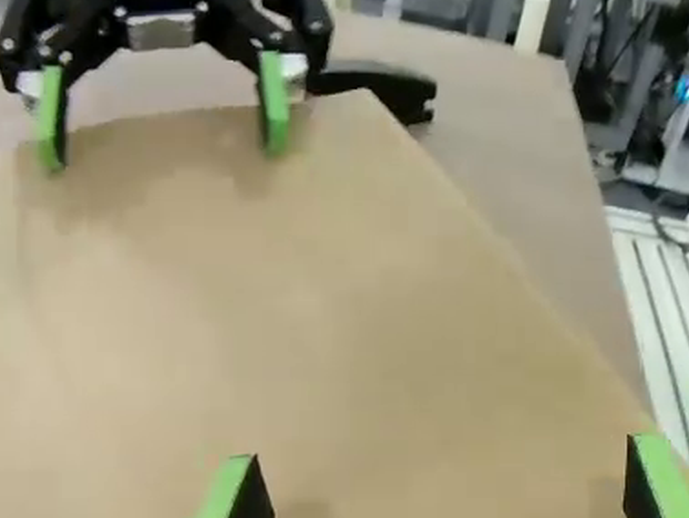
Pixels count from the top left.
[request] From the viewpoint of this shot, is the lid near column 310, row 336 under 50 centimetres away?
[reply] Yes
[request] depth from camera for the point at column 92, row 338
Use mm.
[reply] 194 millimetres, roughly.
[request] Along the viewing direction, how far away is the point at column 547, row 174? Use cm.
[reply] Roughly 46.6 centimetres from the viewpoint.
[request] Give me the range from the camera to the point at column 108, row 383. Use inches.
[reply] Maybe 7.2 inches.
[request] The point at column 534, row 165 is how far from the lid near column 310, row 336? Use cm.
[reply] Just about 32.7 centimetres.
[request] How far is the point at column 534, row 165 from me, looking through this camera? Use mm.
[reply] The depth is 473 millimetres.
